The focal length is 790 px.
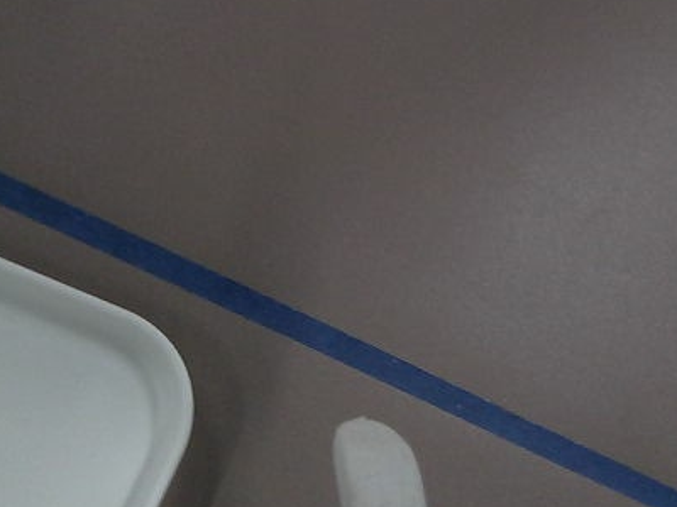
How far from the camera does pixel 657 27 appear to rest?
0.335 metres

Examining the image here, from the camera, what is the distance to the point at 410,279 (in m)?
0.278

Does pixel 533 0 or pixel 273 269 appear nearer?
pixel 273 269

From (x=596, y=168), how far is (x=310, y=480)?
6.44 inches

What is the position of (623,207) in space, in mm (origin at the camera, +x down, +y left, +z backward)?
(-18, -111, -306)

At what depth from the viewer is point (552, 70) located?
317 mm

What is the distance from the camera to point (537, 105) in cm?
31.1

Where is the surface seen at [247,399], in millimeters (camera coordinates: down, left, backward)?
(47, 29, -254)

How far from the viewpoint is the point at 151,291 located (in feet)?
0.845

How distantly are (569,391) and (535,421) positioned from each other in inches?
0.69

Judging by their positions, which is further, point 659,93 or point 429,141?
point 659,93

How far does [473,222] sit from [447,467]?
0.291 ft

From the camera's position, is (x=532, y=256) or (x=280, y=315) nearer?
(x=280, y=315)

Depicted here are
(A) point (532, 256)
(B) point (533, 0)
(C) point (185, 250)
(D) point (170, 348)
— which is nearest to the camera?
(D) point (170, 348)

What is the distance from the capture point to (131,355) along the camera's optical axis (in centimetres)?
24.6

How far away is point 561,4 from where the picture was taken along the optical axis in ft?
1.072

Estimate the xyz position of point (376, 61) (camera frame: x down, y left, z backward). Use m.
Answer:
(-0.073, -0.014, -0.300)

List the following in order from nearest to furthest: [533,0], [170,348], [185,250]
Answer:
[170,348] < [185,250] < [533,0]

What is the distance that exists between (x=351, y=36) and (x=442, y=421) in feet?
0.484

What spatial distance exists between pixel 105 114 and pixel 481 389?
0.527 feet

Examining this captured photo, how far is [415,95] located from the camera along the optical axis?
0.984 feet

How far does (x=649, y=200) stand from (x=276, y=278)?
0.152 meters

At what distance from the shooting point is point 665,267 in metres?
0.303
